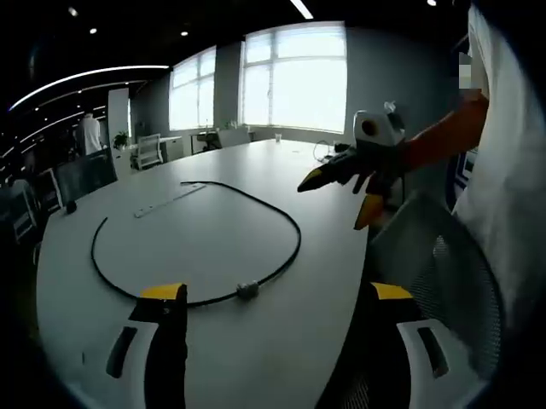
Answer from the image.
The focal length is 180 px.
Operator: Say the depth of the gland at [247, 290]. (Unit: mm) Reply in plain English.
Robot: The gland at [247, 290] has a depth from the camera of 237 millimeters.
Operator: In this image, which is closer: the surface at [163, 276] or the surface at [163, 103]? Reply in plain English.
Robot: Between the surface at [163, 103] and the surface at [163, 276], the nearer to the camera turns out to be the surface at [163, 276].
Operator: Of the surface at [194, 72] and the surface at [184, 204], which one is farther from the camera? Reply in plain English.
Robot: Of the surface at [184, 204] and the surface at [194, 72], the more distant from the viewpoint is the surface at [194, 72].
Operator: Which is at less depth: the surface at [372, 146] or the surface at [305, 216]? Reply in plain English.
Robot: In the comparison between the surface at [372, 146] and the surface at [305, 216], the closer to the camera is the surface at [372, 146].
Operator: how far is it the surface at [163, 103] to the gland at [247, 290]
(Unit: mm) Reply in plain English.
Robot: In the real scene, the surface at [163, 103] and the gland at [247, 290] are separated by 5272 millimeters, point to point.
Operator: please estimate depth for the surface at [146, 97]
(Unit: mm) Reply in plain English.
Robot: The scene depth at the surface at [146, 97] is 3807 millimeters.
